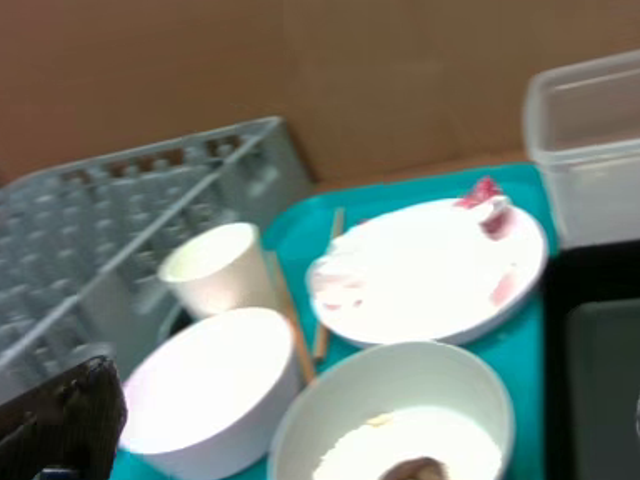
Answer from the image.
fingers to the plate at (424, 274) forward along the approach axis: 30.6 cm
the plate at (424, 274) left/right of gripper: right
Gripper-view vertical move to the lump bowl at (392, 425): down
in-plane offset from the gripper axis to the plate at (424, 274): right 3.5 cm, down 17.8 cm
